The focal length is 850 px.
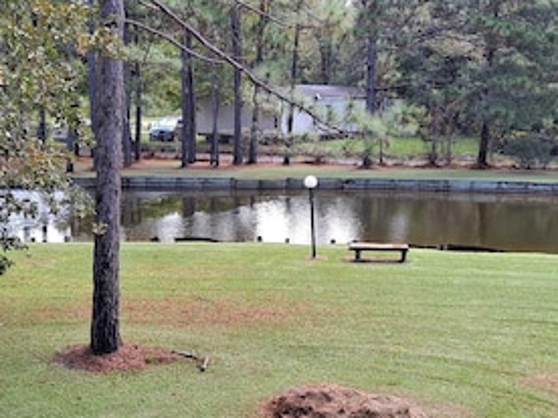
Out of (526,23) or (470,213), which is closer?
(470,213)

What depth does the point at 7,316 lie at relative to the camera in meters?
9.47

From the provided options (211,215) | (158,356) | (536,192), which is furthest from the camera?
(536,192)

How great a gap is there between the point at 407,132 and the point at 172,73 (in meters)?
29.5

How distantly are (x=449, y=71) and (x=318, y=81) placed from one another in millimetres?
15529

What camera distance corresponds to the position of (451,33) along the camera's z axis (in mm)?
33749

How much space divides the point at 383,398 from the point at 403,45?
2813 cm

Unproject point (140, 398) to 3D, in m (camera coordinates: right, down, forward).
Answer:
(-1.13, 1.55, 6.95)

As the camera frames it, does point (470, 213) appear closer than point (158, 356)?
No

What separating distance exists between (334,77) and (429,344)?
1658 inches

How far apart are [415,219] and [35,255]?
12.5m

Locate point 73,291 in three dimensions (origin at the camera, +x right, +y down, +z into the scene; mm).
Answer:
(-2601, 1052, 10807)

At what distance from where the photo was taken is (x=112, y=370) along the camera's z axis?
24.8 feet

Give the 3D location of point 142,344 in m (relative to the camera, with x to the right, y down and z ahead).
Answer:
(-1.35, 1.35, 8.45)

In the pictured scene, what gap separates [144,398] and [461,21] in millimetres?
29489

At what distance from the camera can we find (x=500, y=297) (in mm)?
10728

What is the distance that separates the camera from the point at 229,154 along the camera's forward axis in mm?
39417

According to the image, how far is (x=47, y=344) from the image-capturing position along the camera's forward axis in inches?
330

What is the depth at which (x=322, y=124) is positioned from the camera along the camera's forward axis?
8764 mm

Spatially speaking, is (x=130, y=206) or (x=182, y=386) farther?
(x=130, y=206)

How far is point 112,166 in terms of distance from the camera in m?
7.65

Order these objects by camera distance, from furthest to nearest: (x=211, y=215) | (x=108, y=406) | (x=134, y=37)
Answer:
(x=134, y=37) > (x=211, y=215) > (x=108, y=406)

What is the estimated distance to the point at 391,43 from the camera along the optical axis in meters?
34.1
